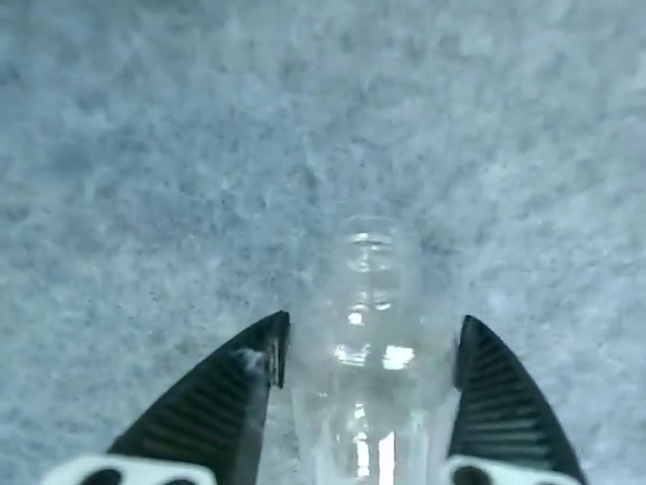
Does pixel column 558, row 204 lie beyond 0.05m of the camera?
Yes.
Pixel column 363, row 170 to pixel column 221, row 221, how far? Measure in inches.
Straight line: 1.6in.
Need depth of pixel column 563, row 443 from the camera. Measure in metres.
Roughly 0.080m.
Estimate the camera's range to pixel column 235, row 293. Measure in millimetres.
The depth is 131mm.
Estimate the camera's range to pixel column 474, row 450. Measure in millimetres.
80mm or so.
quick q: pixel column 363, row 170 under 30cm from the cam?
Yes.
